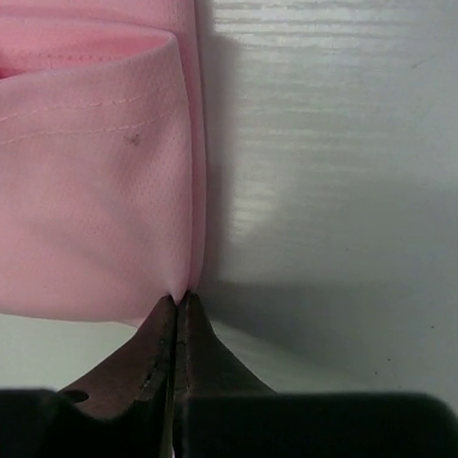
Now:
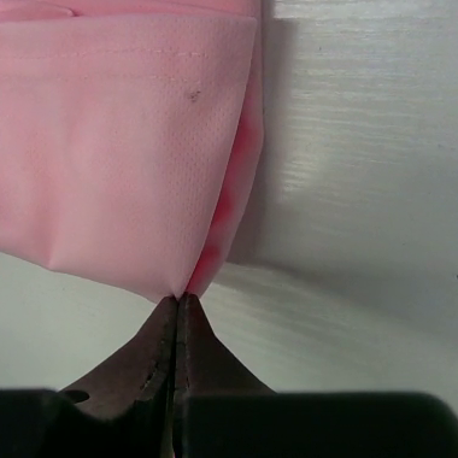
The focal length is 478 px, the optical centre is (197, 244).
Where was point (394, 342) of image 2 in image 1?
hidden
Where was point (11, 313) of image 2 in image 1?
out of view
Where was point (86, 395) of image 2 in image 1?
on the gripper
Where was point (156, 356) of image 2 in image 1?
on the gripper
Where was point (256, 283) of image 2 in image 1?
hidden
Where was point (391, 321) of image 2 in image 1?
hidden
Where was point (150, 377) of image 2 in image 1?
on the gripper
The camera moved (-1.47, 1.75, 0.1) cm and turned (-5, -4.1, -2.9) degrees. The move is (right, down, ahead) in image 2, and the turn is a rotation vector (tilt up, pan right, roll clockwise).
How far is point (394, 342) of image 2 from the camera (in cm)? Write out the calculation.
Same point in image 1: hidden, so can't triangulate
Estimated depth: about 14.8 cm
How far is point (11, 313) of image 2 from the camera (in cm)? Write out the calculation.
Same point in image 1: out of view, so can't triangulate
Estimated depth: about 26.9 cm
